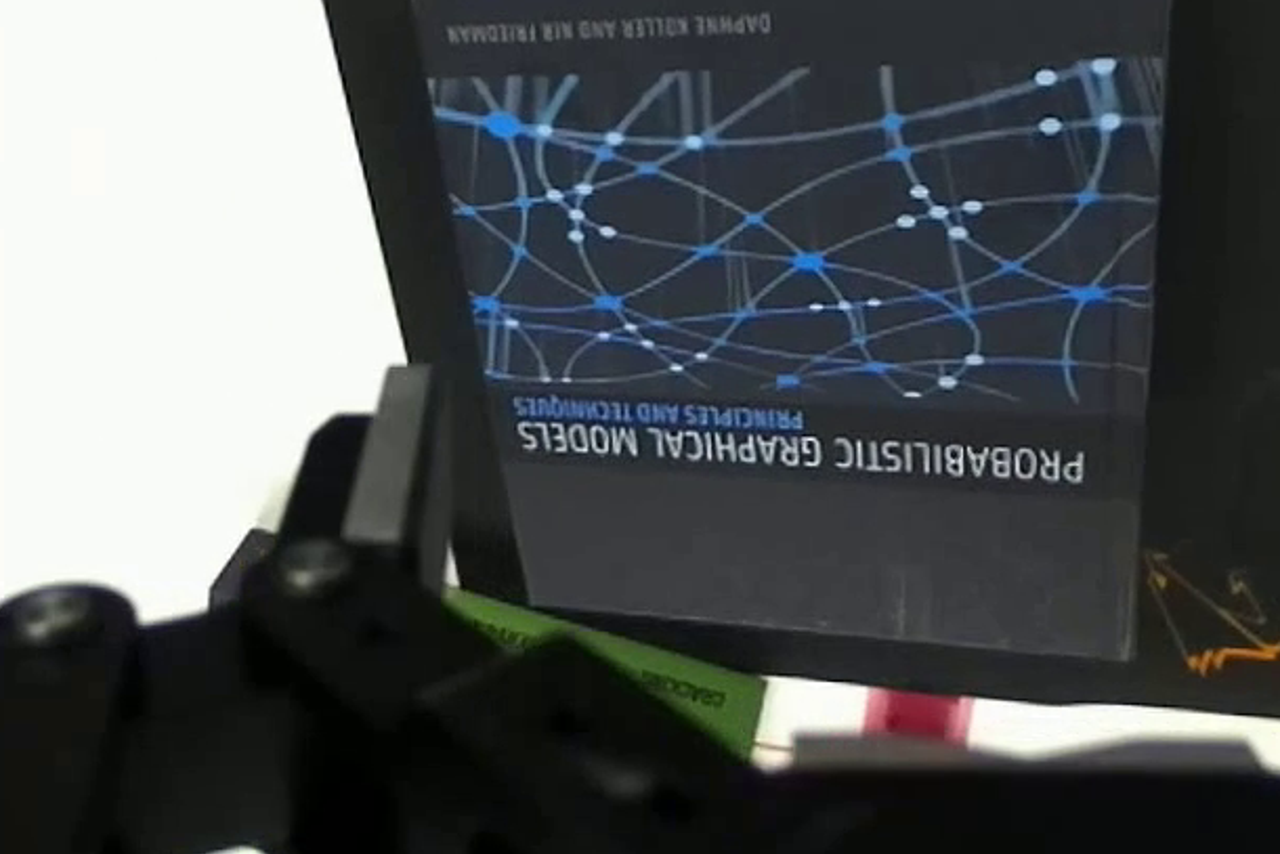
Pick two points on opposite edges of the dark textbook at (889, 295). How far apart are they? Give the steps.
Physical size ≈ 20.9 cm
Edge pixels: (470, 320), (1152, 280)
Size in the image = √((1152 - 470)² + (320 - 280)²) = 683 px
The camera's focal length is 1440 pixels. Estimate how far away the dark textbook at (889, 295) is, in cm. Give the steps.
Depth = focal length × physical size / size in the image = 1440 × 20.9 / 683 = 44.1 cm
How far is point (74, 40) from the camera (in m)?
0.578
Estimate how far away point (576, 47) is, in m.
0.421
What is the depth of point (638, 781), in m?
0.086
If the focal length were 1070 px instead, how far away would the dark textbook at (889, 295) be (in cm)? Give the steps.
Depth = focal length × physical size / size in the image = 1070 × 20.9 / 683 = 32.7 cm
